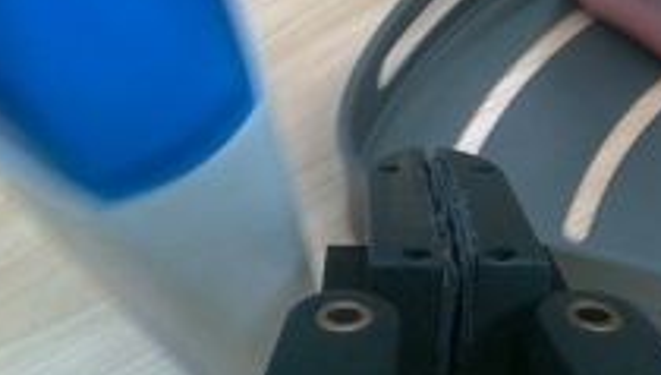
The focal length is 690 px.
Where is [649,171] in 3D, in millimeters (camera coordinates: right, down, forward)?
(99, -5, 207)

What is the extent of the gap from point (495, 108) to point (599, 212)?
48mm

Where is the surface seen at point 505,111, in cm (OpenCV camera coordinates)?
(5.8, -2.5, 22.3)

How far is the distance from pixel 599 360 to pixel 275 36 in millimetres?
201

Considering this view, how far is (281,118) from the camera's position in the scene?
22.9 centimetres

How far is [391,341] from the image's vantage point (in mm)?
70

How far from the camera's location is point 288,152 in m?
0.222

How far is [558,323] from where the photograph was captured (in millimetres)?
72

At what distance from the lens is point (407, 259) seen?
3.32 inches

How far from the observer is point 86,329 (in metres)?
0.198

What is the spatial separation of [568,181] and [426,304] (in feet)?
0.457

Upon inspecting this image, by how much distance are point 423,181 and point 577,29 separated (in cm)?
15.5

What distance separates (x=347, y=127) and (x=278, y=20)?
0.293 feet

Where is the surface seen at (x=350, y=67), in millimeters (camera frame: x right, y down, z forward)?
(7, -41, 237)

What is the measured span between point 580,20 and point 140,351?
0.184 metres

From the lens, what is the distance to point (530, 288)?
0.082 m

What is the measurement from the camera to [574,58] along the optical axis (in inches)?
9.11

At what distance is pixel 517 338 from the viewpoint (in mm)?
83
